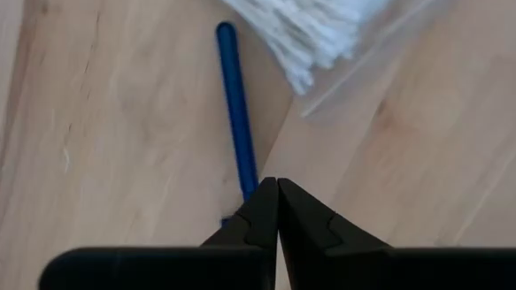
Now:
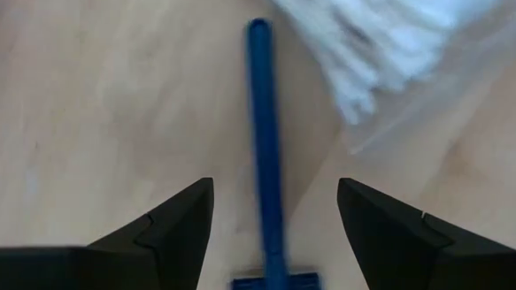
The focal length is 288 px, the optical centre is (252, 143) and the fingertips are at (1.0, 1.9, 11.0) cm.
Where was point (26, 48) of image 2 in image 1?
[55, 56]
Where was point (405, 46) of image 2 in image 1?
[329, 36]
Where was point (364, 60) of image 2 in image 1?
[302, 47]
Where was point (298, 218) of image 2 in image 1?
[269, 168]
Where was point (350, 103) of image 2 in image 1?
[296, 79]
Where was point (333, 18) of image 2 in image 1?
[276, 18]
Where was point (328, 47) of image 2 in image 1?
[276, 39]
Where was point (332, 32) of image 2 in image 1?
[277, 28]
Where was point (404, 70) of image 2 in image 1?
[331, 53]
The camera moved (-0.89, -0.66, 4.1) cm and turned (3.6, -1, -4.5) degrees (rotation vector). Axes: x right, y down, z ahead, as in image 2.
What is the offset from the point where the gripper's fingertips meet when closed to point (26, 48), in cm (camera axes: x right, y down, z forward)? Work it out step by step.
Same point in image 1: (55, 56)
Lens distortion: small
With the camera's turn undone = (55, 56) rotated by (-3.6, 1, 4.5) degrees = (72, 62)
Disparity in x = 72 - 26 = 46 px
Pixels from centre = 72 - 252 = -180 px
Depth = (focal length * move right - pixels from centre * move ahead) / disparity = (288 * (-0.89) - (-180) * 4.1) / 46 = (-256.32 - (-738)) / 46 = 481.68 / 46 = 10.5 cm
Right of the camera ~ -8.4 cm
Down from the camera ~ -3.5 cm
Offset = (right, down, depth) - fingertips = (-8.4, -3.5, 10.5) - (1.0, 1.9, 11.0) = (-9.4, -5.4, -0.5) cm
Is that point where the fingertips would close? no
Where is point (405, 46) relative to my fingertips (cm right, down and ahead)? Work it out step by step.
Same point in image 1: (329, 36)
Lens distortion: small
With the camera's turn undone = (329, 36) rotated by (-3.6, 1, 4.5) degrees = (340, 62)
Disparity in x = 340 - 405 = -65 px
Pixels from centre = 340 - 252 = 88 px
Depth = (focal length * move right - pixels from centre * move ahead) / disparity = (288 * (-0.89) - 88 * 4.1) / (-65) = (-256.32 - 360.8) / (-65) = -617.12 / (-65) = 9.5 cm
Right of the camera = (x - centre x) * depth / focal length = (405 - 252) * 9.5 / 288 = 5.0 cm
Down from the camera = (y - centre y) * depth / focal length = (46 - 143) * 9.5 / 288 = -3.2 cm
Offset = (right, down, depth) - fingertips = (5.0, -3.2, 9.5) - (1.0, 1.9, 11.0) = (4.0, -5.1, -1.5) cm
Is that point where the fingertips would close? no
